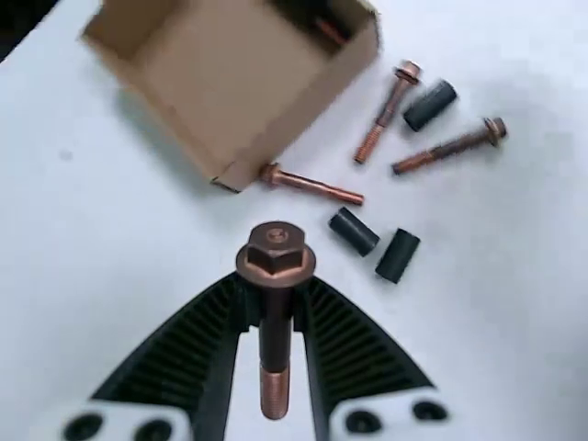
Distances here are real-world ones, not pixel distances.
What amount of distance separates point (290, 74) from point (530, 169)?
185mm

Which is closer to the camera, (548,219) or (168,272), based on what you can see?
(548,219)

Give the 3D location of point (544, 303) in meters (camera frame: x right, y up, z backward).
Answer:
(0.160, -0.054, -0.267)

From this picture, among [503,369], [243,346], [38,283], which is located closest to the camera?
[503,369]

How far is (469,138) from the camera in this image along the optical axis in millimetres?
278

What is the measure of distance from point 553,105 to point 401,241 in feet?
0.440

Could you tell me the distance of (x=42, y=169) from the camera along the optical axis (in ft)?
1.263

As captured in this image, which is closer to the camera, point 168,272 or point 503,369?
point 503,369

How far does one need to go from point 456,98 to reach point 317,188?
11.2 cm

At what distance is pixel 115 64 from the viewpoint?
327mm

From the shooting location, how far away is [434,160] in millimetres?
287

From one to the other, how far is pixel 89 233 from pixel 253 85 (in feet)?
0.630

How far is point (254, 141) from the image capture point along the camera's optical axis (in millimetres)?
281

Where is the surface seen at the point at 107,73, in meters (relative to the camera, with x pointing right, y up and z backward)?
(-0.168, 0.132, -0.373)

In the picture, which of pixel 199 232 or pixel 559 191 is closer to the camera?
pixel 559 191

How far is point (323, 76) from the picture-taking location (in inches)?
10.77

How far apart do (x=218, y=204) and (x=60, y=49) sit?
223mm

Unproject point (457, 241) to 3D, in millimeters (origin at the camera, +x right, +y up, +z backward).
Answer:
(112, -15, -284)

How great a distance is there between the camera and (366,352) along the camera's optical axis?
9.5 centimetres

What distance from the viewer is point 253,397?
31.1 centimetres

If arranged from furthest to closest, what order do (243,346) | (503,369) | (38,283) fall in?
1. (38,283)
2. (243,346)
3. (503,369)

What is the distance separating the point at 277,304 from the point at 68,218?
321 millimetres

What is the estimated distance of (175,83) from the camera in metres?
0.351
